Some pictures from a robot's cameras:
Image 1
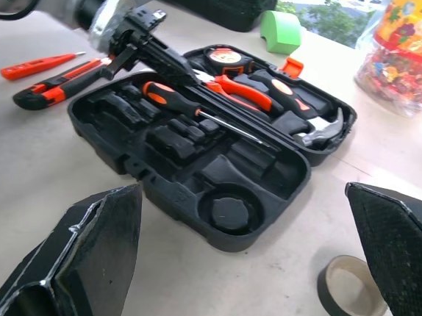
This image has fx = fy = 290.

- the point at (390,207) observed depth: 75 millimeters
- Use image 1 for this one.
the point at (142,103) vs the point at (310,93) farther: The point at (310,93)
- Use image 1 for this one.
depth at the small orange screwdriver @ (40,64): 378 millimeters
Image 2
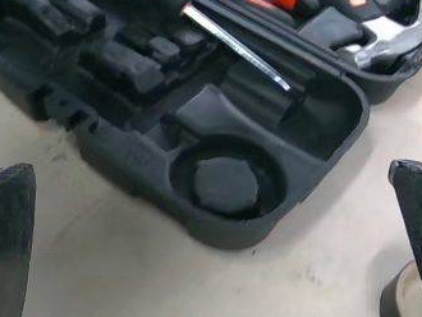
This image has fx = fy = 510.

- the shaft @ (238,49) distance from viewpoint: 325 millimeters
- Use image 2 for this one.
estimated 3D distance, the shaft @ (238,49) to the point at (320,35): 59 millimeters
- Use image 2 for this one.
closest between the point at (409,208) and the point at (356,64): The point at (409,208)
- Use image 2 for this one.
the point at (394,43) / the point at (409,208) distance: 287 millimeters
